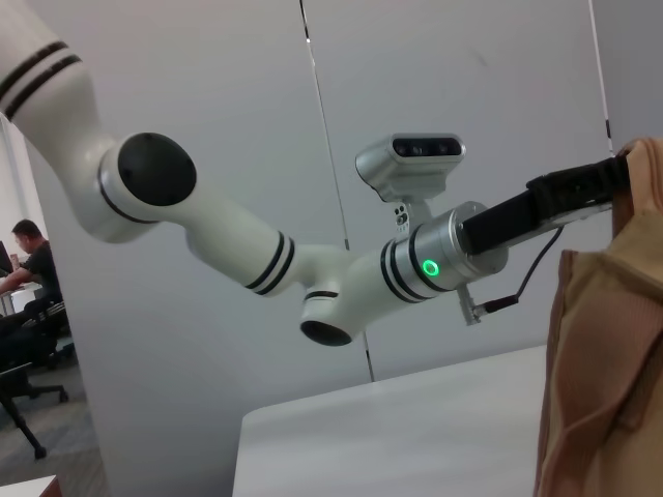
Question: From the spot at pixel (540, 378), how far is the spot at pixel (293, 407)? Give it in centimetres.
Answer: 34.0 cm

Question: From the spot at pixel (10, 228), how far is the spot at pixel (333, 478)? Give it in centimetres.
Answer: 485.0 cm

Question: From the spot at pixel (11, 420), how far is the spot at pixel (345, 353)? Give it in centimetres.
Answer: 346.5 cm

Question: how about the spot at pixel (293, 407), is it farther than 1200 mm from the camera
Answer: nope

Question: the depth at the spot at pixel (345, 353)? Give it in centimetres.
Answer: 94.4 cm

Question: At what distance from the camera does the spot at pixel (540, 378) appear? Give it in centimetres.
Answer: 82.5 cm

